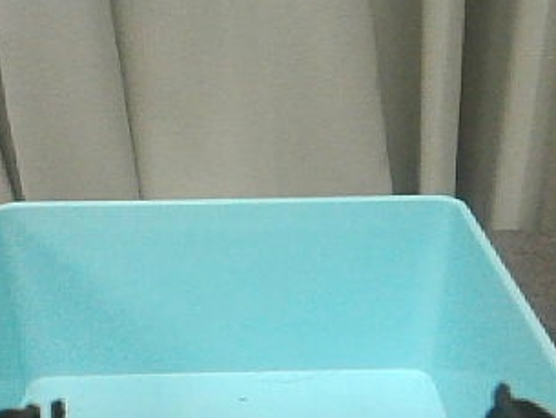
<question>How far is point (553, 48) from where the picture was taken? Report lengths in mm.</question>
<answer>638 mm</answer>
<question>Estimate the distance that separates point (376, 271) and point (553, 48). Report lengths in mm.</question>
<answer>264 mm</answer>
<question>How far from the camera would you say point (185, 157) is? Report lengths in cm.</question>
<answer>65.0 cm</answer>
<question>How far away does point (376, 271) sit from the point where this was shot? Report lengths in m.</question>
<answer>0.467 m</answer>
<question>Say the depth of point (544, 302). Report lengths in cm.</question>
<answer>56.7 cm</answer>
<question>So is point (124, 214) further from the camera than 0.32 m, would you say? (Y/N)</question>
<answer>Y</answer>
